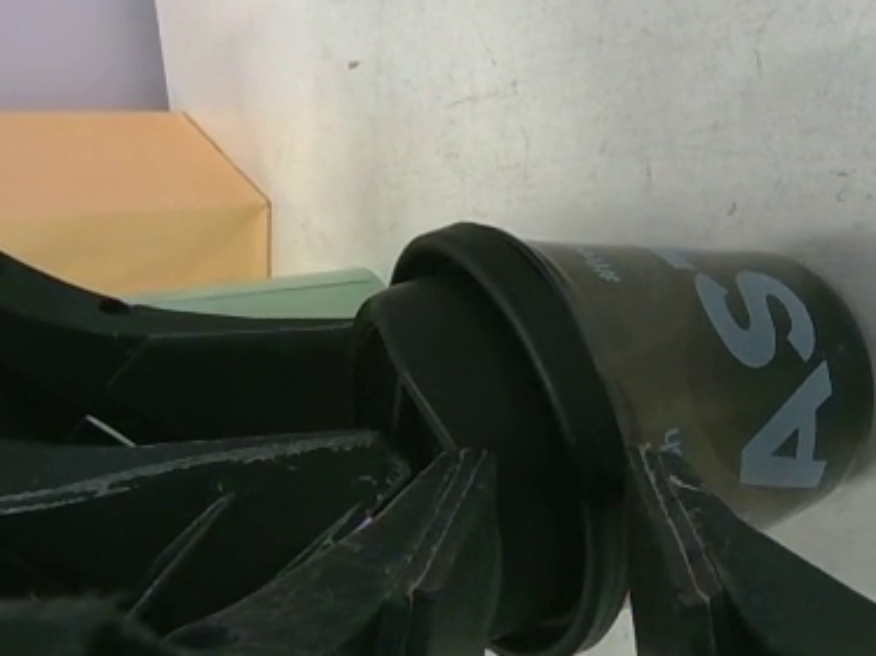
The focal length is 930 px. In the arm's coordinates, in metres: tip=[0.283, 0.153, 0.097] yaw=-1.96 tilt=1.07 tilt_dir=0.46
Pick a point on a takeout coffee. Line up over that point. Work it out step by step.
Takeout coffee: pixel (741, 373)
Spot straight below the gripper: (576, 426)
Gap right in the image ≈ -0.004 m
Gap up in the image ≈ 0.001 m
Image right, in the arm's axes = (cos(yaw), sin(yaw)) = (cos(-1.96), sin(-1.96)) = (-0.379, -0.925)
Image up, in the arm's axes = (-sin(yaw), cos(yaw)) = (0.925, -0.379)
Move = gap right * image right + gap up * image up = -0.004 * (-0.379, -0.925) + 0.001 * (0.925, -0.379) = (0.002, 0.003) m
Target = tip + move = (0.283, 0.153) + (0.002, 0.003) = (0.285, 0.156) m
Distance to move = sqrt(0.002^2 + 0.003^2) = 0.004 m
Already lined up (within 0.02 m)? 0.004 < 0.02, so yes
